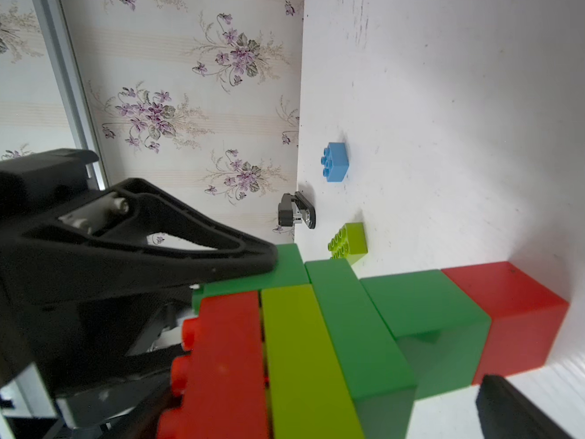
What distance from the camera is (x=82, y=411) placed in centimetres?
12.4

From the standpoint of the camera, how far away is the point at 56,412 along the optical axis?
12.2cm

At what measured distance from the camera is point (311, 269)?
0.396ft

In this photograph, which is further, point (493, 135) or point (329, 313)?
point (493, 135)

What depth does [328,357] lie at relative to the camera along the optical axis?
0.080m

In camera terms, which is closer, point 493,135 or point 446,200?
point 493,135

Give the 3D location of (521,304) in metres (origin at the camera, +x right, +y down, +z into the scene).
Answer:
(0.086, 0.030, 0.101)

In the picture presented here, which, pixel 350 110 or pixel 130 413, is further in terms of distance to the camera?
pixel 350 110

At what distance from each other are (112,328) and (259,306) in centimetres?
7.7

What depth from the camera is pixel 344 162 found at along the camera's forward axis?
32.7 cm

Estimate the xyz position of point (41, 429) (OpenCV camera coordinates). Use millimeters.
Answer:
(-100, 79, 135)

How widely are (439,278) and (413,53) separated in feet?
0.502

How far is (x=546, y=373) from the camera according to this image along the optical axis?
111 mm

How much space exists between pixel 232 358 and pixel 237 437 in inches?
0.83

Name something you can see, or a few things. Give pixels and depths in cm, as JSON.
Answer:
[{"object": "loose lime brick", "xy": [348, 239], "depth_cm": 29.5}, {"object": "small blue brick", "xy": [336, 161], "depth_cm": 32.7}, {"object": "narrow green-and-red stem", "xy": [502, 318], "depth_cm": 9.6}]

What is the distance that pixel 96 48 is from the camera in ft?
1.862

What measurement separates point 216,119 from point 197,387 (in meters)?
0.631

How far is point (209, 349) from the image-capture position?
0.084m
